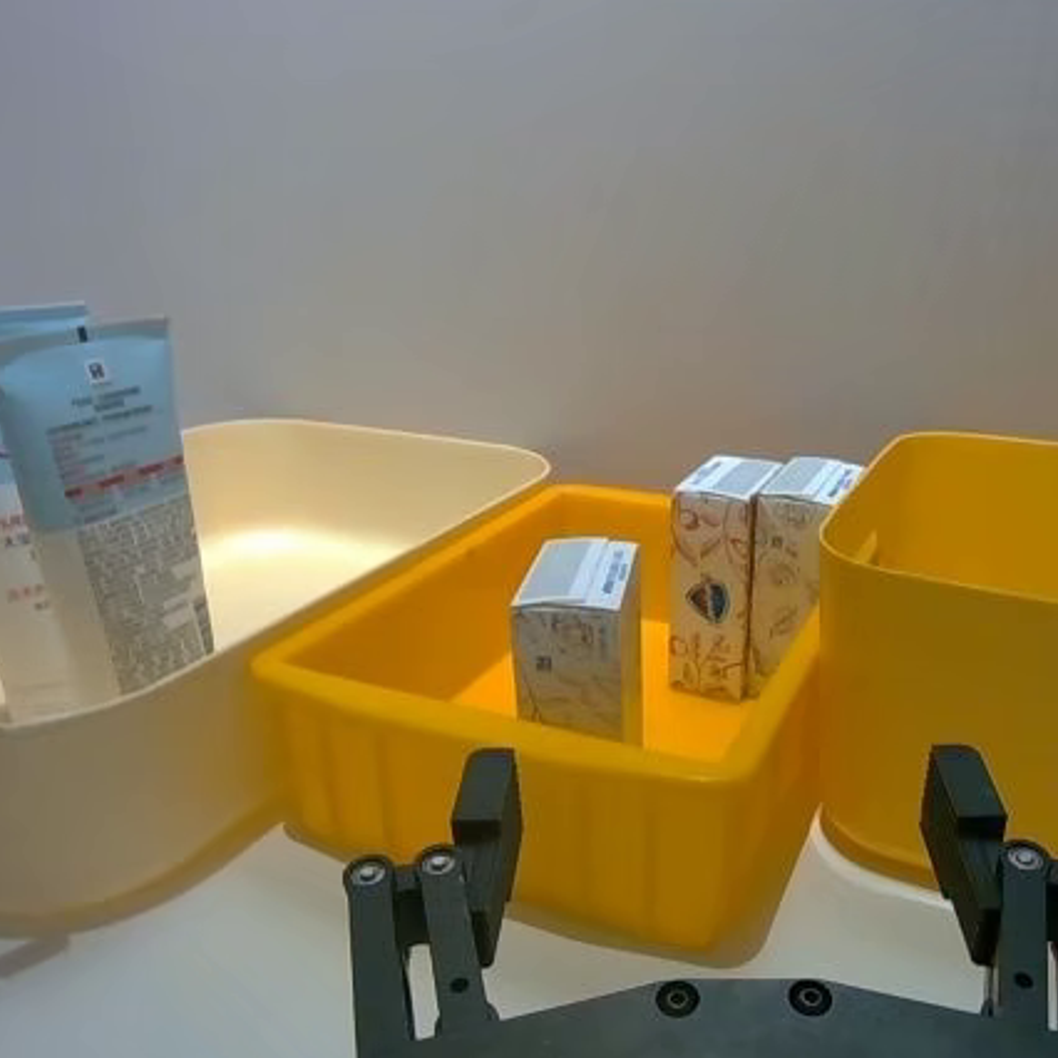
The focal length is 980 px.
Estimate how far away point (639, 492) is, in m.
0.524
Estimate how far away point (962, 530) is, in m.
0.475
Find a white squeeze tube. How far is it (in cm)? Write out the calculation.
Location: (90, 420)
Edges: (30, 525), (189, 496)
Apparent span = sqrt((189 - 30)^2 + (525 - 496)^2) = 162 px
True span: about 5.6 cm
Distance = focal length * true span / apparent span = 980 * 5.6 / 162 = 33.9 cm
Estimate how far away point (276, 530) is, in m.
0.634
